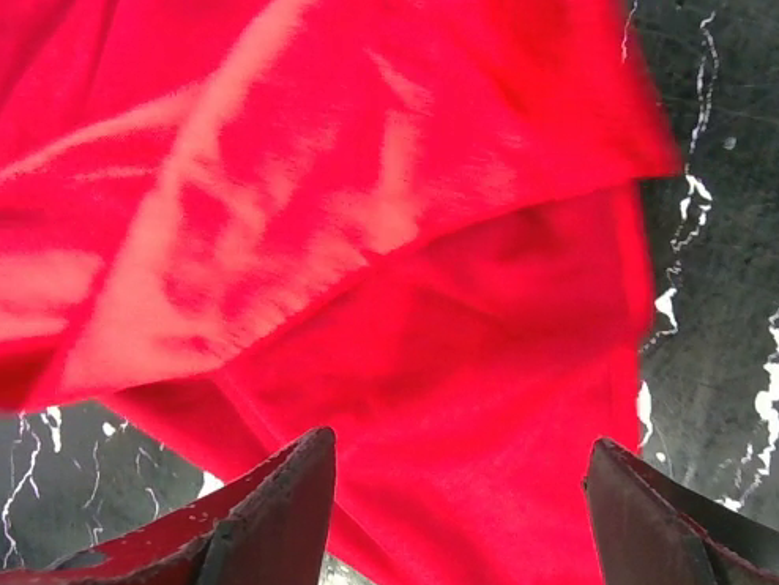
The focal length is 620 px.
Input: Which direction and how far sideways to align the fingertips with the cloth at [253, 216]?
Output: Seen from the wrist camera, the cloth at [253, 216] is offset from the fingertips by 0.065 m left.
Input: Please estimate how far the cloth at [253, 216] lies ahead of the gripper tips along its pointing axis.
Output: The gripper's remaining advance to be level with the cloth at [253, 216] is 0.085 m.
